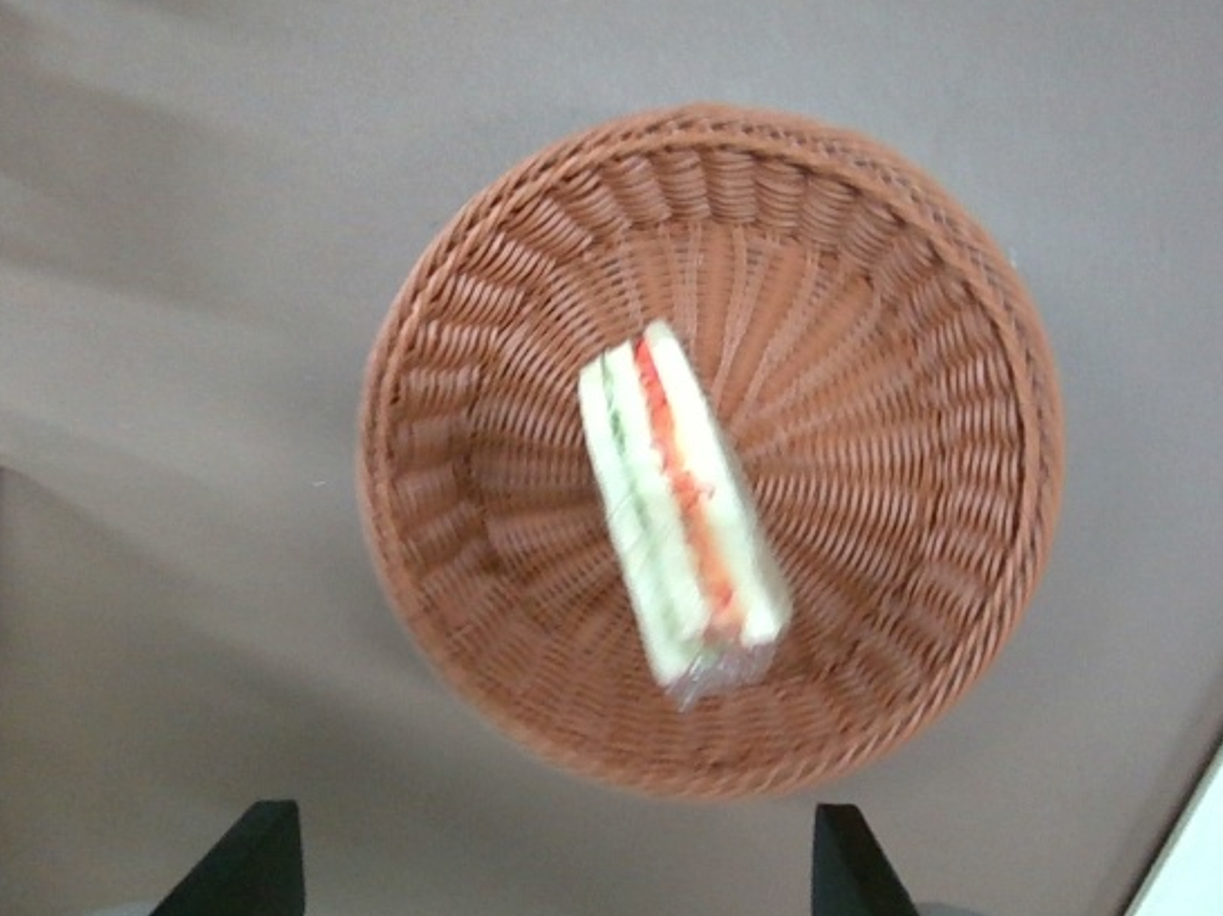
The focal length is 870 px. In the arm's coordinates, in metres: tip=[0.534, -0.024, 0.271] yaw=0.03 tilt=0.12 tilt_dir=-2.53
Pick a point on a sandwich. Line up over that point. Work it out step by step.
Sandwich: pixel (677, 513)
Where the gripper would land: (637, 579)
Error right in the picture ≈ 0.014 m
Error up in the picture ≈ 0.022 m
Picture right, in the arm's axes = (cos(yaw), sin(yaw)) = (cos(0.03), sin(0.03)) = (1.000, 0.030)
Picture up, in the arm's axes = (-sin(yaw), cos(yaw)) = (-0.030, 1.000)
Move = error right * picture right + error up * picture up = 0.014 * (1.000, 0.030) + 0.022 * (-0.030, 1.000) = (0.013, 0.022) m
New position = tip + move = (0.534, -0.024) + (0.013, 0.022) = (0.547, -0.002) m
Distance to move = sqrt(0.013^2 + 0.022^2) = 0.026 m
Already lined up (within 0.02 m)? 0.026 >= 0.02, so no
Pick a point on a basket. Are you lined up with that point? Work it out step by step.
Basket: pixel (892, 303)
Where the gripper would land: (637, 579)
Error right in the picture ≈ 0.104 m
Error up in the picture ≈ 0.098 m
Picture right, in the arm's axes = (cos(yaw), sin(yaw)) = (cos(0.03), sin(0.03)) = (1.000, 0.030)
Picture up, in the arm's axes = (-sin(yaw), cos(yaw)) = (-0.030, 1.000)
Move = error right * picture right + error up * picture up = 0.104 * (1.000, 0.030) + 0.098 * (-0.030, 1.000) = (0.101, 0.101) m
New position = tip + move = (0.534, -0.024) + (0.101, 0.101) = (0.635, 0.077) m
Distance to move = sqrt(0.101^2 + 0.101^2) = 0.143 m
Lined up (within 0.02 m)? 0.143 >= 0.02, so no
